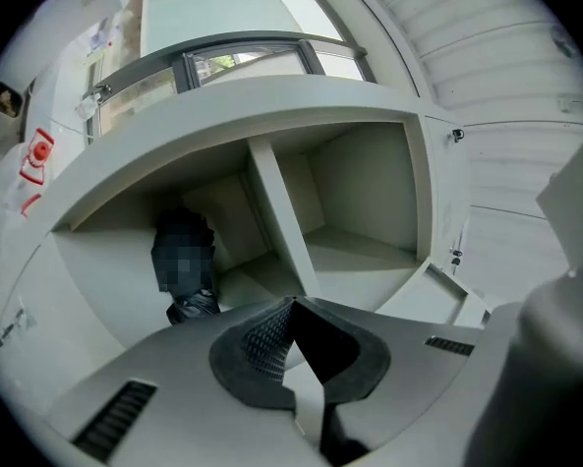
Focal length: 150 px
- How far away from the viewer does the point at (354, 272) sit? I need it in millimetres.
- The point at (354, 272) sits about 297 mm away.
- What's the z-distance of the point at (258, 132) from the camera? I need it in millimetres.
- The camera is 99 mm from the point at (258, 132).
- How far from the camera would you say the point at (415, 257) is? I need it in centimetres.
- Estimated at 25 cm.
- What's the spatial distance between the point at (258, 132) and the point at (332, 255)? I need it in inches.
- I get 14 in.
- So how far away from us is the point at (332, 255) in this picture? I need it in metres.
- Approximately 0.39 m.
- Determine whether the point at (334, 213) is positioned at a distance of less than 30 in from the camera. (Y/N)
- Y
